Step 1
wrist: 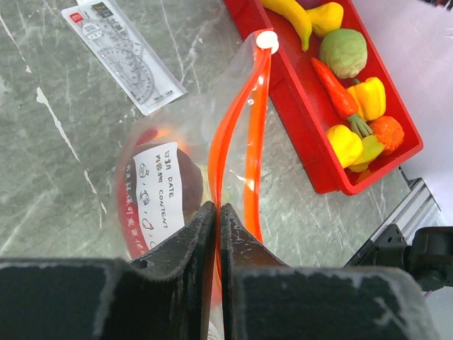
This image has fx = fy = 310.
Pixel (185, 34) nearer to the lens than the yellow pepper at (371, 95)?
yes
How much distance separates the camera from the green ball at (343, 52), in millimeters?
about 584 millimeters
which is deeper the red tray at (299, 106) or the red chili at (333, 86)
the red chili
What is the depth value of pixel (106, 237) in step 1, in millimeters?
about 349 millimeters
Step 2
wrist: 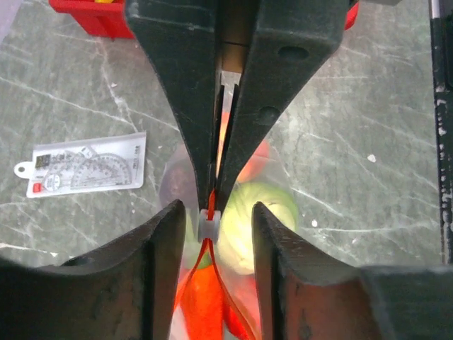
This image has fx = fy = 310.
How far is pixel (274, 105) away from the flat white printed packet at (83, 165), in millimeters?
about 393 millimeters
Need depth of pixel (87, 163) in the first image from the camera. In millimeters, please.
about 363 millimeters
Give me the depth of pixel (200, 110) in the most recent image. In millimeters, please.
about 110 millimeters
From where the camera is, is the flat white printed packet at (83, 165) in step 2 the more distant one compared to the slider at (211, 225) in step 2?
yes
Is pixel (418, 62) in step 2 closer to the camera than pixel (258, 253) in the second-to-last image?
no
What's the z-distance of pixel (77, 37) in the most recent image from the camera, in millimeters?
about 525 millimeters
